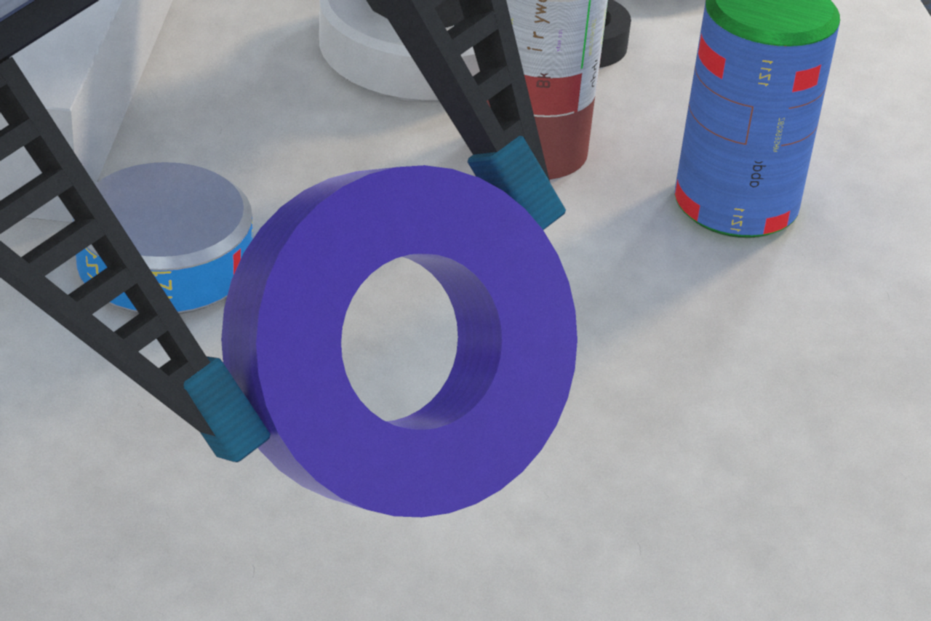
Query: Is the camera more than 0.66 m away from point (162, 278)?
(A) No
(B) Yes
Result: B
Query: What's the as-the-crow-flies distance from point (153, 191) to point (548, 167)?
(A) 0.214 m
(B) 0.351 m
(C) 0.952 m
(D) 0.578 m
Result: A
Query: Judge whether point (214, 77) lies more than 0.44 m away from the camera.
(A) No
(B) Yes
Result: B
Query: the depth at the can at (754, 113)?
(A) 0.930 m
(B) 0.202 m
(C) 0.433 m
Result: A
